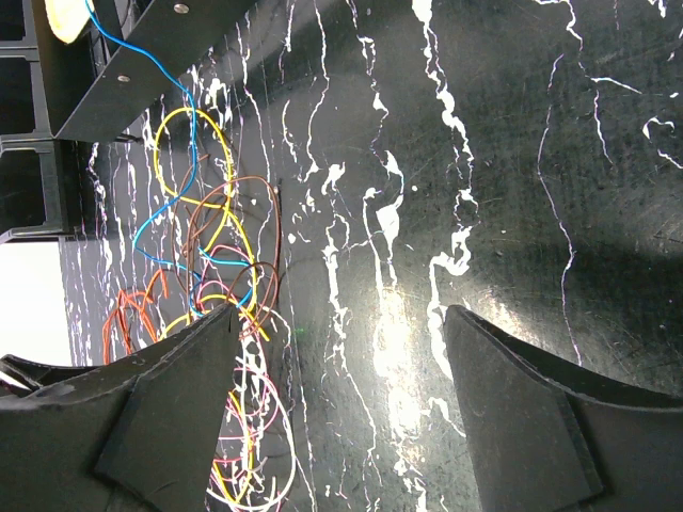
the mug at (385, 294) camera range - No mug in view.
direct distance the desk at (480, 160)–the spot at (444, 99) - 3.5 cm.
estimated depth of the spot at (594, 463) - 6.1 cm.
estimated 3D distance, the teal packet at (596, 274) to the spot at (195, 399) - Teal packet not found.
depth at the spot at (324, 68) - 24.4 cm.
